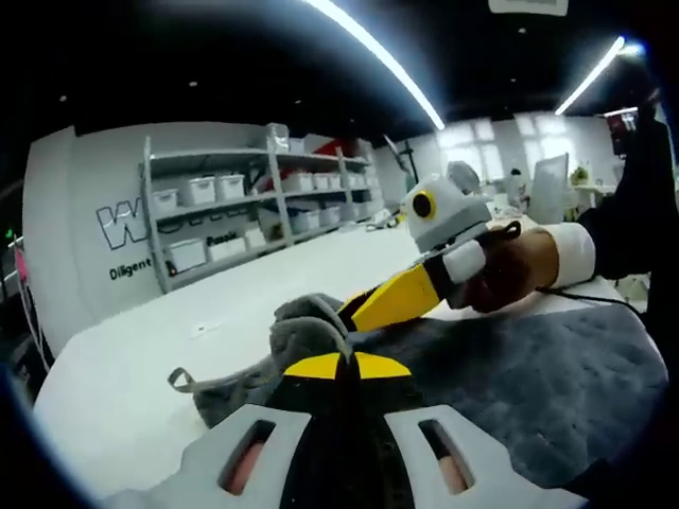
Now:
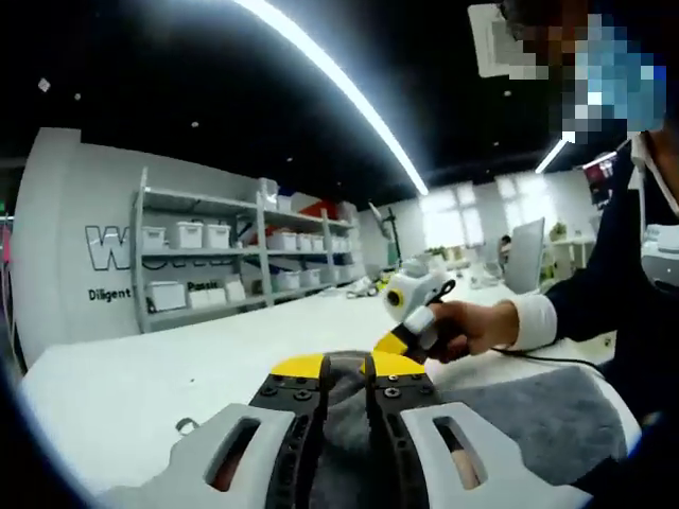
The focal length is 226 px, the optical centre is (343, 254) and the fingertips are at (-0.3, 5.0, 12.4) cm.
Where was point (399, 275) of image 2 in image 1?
[430, 178]
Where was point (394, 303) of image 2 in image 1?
[423, 213]
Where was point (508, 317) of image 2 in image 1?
[545, 248]
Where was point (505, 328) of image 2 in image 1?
[542, 261]
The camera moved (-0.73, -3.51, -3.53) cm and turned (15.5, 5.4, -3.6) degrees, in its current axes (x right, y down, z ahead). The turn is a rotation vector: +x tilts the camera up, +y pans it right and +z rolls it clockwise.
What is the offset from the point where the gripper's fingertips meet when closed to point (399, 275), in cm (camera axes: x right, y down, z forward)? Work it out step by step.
Match in image 1: (430, 178)
Lens distortion: too large to triangulate
Depth ≈ 30.3 cm
Right of the camera ≈ 7.7 cm
Down from the camera ≈ 2.9 cm
Offset = (right, down, depth) - fingertips = (7.7, 2.9, 30.3) - (-0.3, 5.0, 12.4) = (8.0, -2.1, 17.9) cm
Is that point where the fingertips would close? no
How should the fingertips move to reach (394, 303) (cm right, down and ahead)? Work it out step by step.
Match in image 1: (423, 213)
Lens distortion: too large to triangulate
Depth ≈ 30.2 cm
Right of the camera ≈ 7.0 cm
Down from the camera ≈ 6.9 cm
Offset = (right, down, depth) - fingertips = (7.0, 6.9, 30.2) - (-0.3, 5.0, 12.4) = (7.3, 1.9, 17.8) cm
Is that point where the fingertips would close? no
